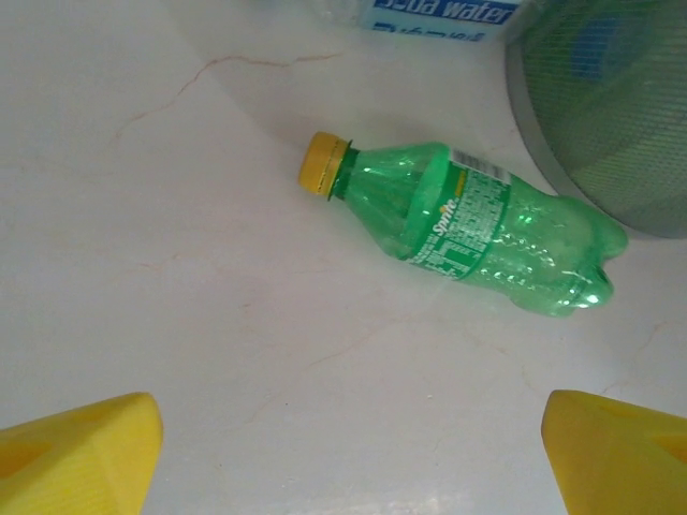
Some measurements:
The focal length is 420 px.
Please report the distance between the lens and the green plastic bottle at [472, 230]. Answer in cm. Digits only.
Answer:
18.8
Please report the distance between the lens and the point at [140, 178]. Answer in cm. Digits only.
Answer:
20.6
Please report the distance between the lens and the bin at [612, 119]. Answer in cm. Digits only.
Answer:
20.8
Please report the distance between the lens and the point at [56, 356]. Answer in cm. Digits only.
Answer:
18.9
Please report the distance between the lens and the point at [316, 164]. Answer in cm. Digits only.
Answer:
19.9
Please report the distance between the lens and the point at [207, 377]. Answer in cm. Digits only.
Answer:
20.5
